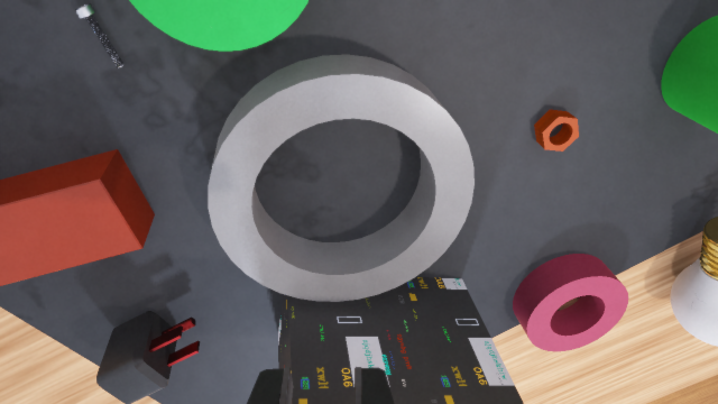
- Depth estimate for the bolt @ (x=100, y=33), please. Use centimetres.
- 16.4 cm
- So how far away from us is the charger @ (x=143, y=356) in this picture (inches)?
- 8.4 in
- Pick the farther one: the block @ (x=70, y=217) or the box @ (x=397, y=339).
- the box
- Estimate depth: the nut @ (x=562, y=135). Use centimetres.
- 21.7 cm
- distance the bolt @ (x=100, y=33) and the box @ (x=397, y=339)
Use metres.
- 0.169 m
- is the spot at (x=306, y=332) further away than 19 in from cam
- no
